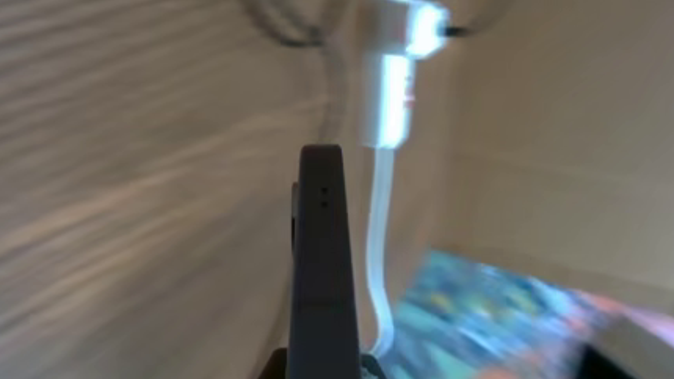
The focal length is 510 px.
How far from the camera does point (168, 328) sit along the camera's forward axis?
310 millimetres

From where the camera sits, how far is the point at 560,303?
36.42 inches

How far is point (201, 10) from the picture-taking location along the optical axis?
0.276m

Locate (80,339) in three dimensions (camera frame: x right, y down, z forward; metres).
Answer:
(-0.127, 0.074, 0.249)

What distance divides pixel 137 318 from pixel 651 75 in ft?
2.515

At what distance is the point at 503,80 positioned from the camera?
834 millimetres

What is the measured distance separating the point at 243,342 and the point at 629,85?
0.679m

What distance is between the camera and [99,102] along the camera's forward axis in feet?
0.756

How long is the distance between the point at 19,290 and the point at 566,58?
2.581ft

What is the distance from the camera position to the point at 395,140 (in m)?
0.545

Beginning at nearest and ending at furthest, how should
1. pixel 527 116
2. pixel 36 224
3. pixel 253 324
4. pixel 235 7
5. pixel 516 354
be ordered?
pixel 36 224 → pixel 235 7 → pixel 253 324 → pixel 527 116 → pixel 516 354

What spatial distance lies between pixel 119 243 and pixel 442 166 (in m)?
0.707

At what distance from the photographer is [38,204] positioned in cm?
21.4

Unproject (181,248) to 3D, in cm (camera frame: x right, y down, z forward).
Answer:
(-9.4, 3.5, 30.5)

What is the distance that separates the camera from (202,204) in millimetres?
315

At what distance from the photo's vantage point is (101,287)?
255 millimetres

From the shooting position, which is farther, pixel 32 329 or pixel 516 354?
pixel 516 354

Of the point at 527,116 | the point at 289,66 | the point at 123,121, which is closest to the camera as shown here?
the point at 123,121

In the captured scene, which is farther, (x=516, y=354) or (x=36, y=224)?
(x=516, y=354)

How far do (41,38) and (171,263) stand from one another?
0.479 feet

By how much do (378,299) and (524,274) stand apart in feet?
1.242

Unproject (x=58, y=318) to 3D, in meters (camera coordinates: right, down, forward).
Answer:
(-0.130, 0.061, 0.235)
